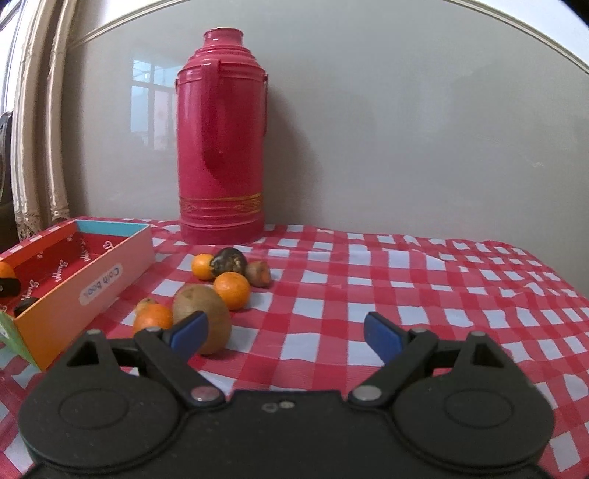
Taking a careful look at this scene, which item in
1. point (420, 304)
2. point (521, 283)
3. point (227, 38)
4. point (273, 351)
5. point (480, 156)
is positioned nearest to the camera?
point (273, 351)

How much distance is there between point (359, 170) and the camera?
1.612 ft

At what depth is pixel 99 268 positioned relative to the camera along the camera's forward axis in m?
0.24

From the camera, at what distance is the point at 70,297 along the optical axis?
0.20 meters

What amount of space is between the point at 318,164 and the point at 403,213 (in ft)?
0.63

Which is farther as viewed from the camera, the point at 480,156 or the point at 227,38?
the point at 480,156

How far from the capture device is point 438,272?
34.3 centimetres

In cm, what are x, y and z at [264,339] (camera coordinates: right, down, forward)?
(-2.0, 7.9, 23.3)

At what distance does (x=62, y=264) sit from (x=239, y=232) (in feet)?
0.99

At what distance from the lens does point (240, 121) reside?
14.39 inches

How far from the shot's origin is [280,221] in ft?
1.81

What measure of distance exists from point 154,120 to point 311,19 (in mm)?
403

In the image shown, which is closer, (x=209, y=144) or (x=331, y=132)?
(x=209, y=144)

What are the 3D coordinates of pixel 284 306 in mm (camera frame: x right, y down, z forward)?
(-3, 59, 283)

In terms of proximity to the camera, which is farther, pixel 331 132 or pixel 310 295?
pixel 331 132

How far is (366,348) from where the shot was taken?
8.75 inches

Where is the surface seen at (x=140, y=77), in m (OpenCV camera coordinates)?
(-0.347, -0.407, 0.484)

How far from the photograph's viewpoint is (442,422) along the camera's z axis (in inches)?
1.66

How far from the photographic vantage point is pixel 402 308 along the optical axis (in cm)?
27.6

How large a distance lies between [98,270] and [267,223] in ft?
1.19

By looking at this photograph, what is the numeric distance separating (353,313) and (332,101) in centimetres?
38.7

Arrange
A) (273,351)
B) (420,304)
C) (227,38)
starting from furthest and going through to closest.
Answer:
(227,38) > (420,304) > (273,351)

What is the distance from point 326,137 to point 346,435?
505 millimetres
